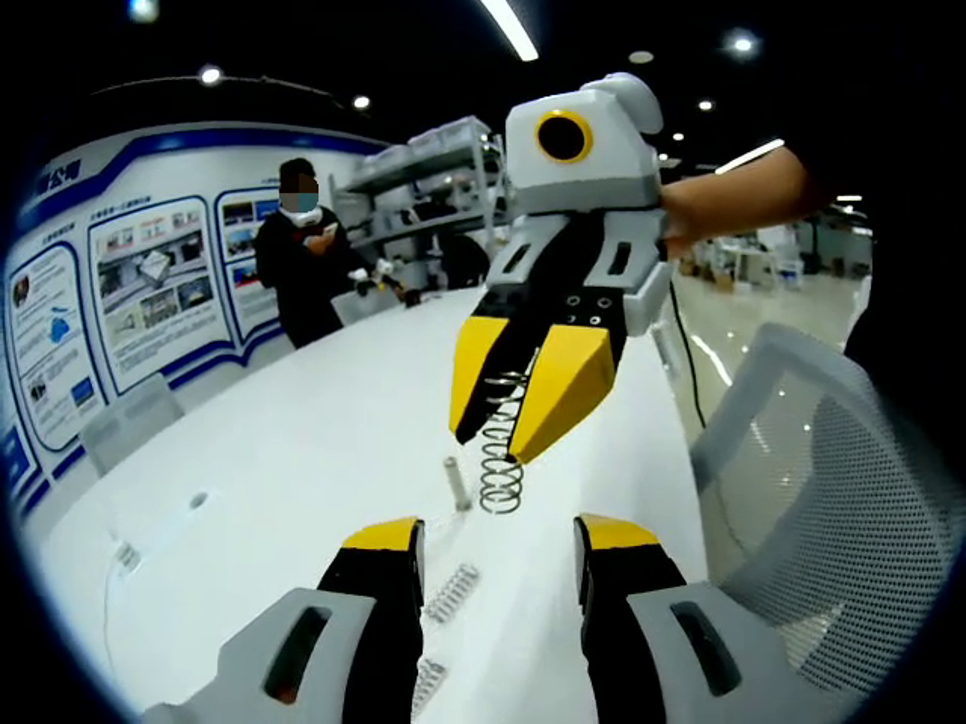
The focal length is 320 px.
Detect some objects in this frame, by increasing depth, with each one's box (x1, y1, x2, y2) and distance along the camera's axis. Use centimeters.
metal cylinder: [444, 457, 471, 511]; 27.7 cm
blue white wall poster: [216, 189, 279, 341]; 152.3 cm
metal shelf rack: [329, 134, 507, 253]; 214.9 cm

